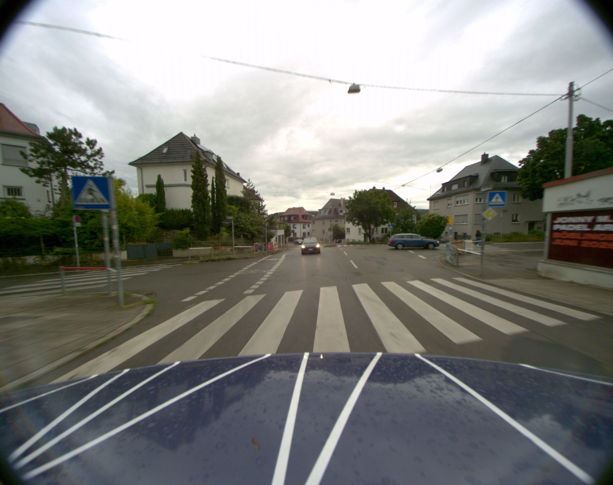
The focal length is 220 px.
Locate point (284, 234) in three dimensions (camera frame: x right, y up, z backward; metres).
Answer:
(-4.19, 1.87, -38.89)

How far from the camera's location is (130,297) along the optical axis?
6.89 m

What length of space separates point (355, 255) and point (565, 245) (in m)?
9.95

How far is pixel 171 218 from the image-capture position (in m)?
17.7

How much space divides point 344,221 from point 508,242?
44341 millimetres

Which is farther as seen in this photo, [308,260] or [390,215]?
[390,215]

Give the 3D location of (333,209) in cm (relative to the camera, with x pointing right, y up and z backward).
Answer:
(757, 1054, -6421)

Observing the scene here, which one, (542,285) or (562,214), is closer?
(542,285)

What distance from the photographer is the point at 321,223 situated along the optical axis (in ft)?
224

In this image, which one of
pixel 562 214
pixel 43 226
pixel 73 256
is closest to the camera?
pixel 562 214

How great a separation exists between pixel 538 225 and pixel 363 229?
91.3 feet

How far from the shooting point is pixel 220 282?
29.3ft

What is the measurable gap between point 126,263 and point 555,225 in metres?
22.5

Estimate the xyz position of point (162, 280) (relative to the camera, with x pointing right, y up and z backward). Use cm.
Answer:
(-656, -162, -975)

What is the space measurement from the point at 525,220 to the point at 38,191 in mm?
55341

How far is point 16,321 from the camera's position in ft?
15.9

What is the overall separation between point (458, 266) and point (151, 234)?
2182 cm

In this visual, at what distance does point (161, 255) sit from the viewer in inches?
669

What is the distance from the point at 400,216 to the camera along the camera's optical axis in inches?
1601

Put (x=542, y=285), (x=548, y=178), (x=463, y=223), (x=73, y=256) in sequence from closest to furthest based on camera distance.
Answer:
(x=542, y=285), (x=73, y=256), (x=548, y=178), (x=463, y=223)

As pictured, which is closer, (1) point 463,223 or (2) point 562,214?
(2) point 562,214

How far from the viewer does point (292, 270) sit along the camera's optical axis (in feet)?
35.9

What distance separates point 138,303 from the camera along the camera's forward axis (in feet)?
20.3
